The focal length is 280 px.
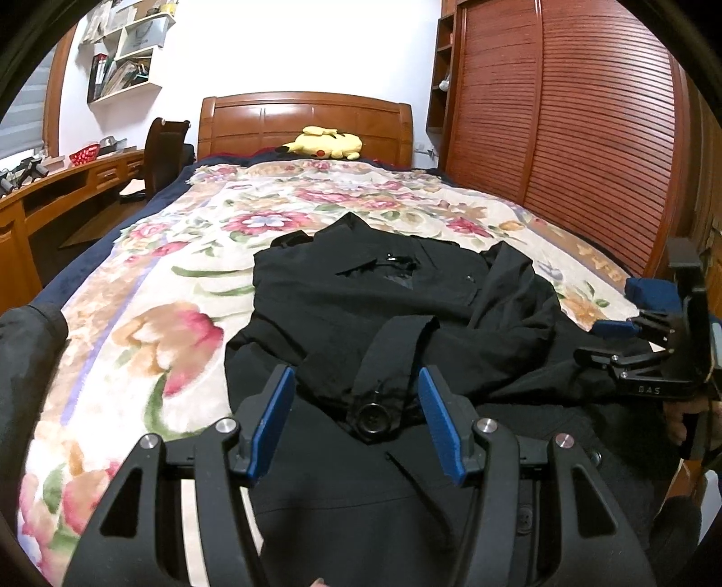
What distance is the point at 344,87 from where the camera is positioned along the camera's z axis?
150.0cm

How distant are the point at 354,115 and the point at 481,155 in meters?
0.885

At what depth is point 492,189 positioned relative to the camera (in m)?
1.220

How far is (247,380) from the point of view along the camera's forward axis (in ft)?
0.697

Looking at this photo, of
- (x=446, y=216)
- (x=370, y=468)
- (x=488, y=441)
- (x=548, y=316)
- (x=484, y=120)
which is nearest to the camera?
(x=488, y=441)

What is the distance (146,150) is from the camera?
2.463 feet

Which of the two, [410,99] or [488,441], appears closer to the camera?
[488,441]

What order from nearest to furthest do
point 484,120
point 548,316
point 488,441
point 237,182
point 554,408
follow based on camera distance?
point 488,441
point 554,408
point 548,316
point 237,182
point 484,120

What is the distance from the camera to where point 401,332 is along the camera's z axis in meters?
0.225

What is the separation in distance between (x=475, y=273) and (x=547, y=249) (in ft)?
1.262

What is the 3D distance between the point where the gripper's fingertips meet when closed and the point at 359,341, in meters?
0.130

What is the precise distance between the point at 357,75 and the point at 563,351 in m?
2.041

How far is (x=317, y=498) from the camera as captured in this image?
0.131m

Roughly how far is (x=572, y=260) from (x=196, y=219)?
1.002m

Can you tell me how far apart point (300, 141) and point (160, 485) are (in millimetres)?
1673

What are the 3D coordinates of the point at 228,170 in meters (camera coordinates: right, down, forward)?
(-0.681, -0.679, 1.219)

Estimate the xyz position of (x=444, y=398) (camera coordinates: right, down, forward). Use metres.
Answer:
(0.031, 0.035, 0.092)

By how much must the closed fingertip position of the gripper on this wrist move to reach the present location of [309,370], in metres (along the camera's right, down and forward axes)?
(-0.041, 0.024, 0.096)

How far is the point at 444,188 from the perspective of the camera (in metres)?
1.109

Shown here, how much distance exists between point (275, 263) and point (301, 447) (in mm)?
264

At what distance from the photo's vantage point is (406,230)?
2.048 ft

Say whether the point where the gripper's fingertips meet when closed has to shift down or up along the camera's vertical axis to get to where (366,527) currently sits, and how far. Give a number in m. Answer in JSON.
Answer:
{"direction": "down", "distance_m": 0.092}

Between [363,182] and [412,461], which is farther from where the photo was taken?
[363,182]

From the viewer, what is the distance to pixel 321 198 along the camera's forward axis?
0.857m

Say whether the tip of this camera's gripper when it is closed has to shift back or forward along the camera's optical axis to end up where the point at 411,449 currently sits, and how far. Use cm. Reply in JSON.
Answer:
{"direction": "forward", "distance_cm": 4.3}

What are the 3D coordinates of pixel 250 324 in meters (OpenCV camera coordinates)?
(-0.107, 0.024, 0.260)

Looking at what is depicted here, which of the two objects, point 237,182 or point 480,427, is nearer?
point 480,427
